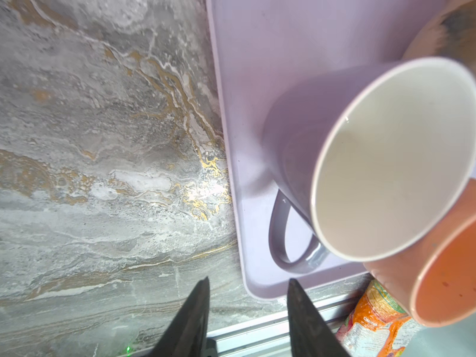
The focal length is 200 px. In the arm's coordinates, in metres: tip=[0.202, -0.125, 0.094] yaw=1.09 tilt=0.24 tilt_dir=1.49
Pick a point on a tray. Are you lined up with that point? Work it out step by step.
Tray: pixel (279, 42)
Going straight down, the gripper lands at: (224, 199)
Offset right in the image: about 0.043 m
Offset up in the image: about 0.110 m
Image right, in the arm's axes = (cos(yaw), sin(yaw)) = (cos(1.09), sin(1.09)) = (0.462, 0.887)
Image up, in the arm's axes = (-sin(yaw), cos(yaw)) = (-0.887, 0.462)
Move = offset right * image right + offset up * image up = 0.043 * (0.462, 0.887) + 0.110 * (-0.887, 0.462) = (-0.078, 0.089) m
Goal = tip + move = (0.202, -0.125) + (-0.078, 0.089) = (0.124, -0.036) m
Distance to move = sqrt((-0.078)^2 + 0.089^2) = 0.118 m
Lined up (within 0.02 m)? 0.118 >= 0.02, so no
